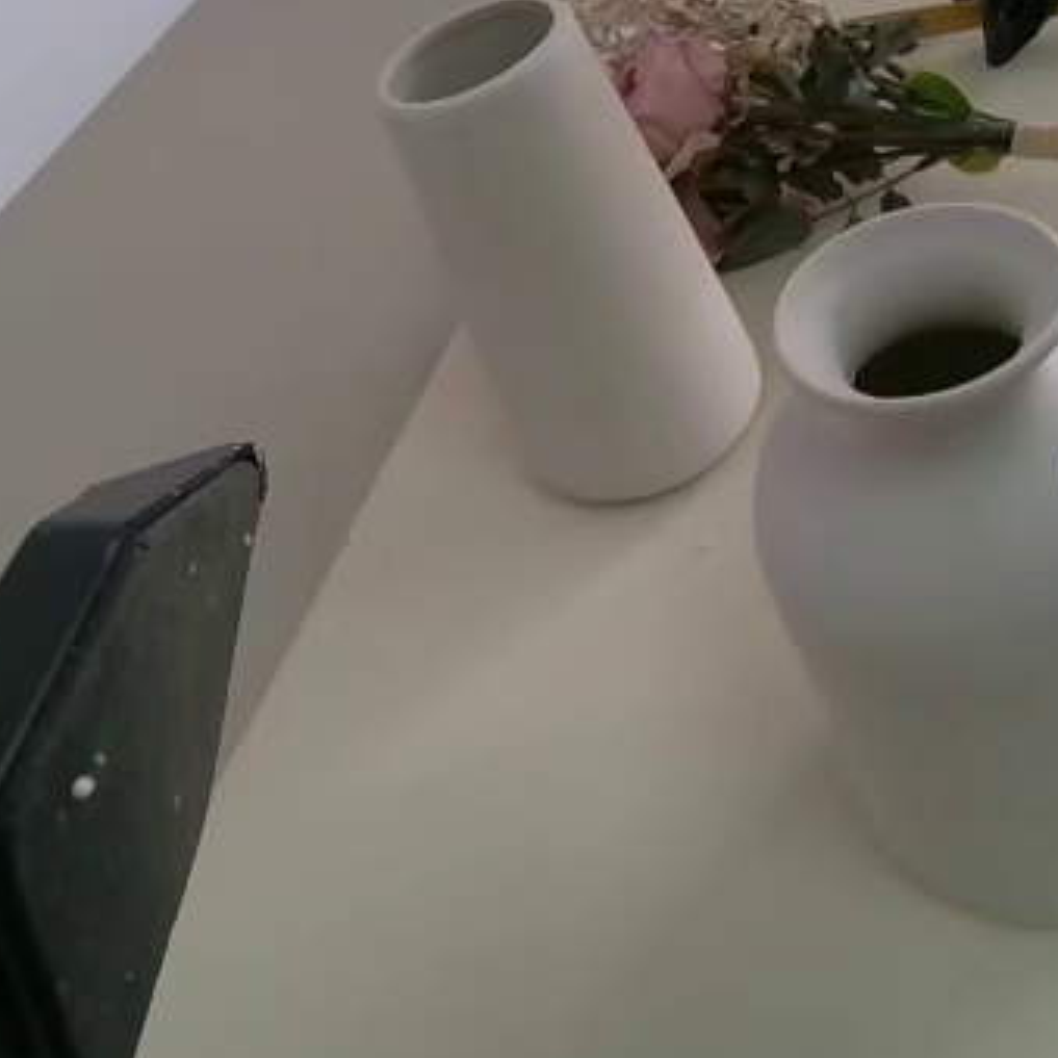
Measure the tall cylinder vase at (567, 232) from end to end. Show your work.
Actual size ~ 14.8 cm
Opposite edges: (478, 7), (670, 488)
Size in the image = sqrt((670 - 478)**2 + (488 - 7)**2) = 518 px
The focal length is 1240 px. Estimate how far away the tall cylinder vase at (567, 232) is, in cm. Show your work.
Distance = focal length * actual size / size in the image = 1240 * 14.8 / 518 = 35.4 cm
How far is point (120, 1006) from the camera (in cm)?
7.2
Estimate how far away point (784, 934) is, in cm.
25.8
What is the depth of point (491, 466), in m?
0.407
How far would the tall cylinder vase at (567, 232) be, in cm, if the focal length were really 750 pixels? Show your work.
Distance = focal length * actual size / size in the image = 750 * 14.8 / 518 = 21.4 cm
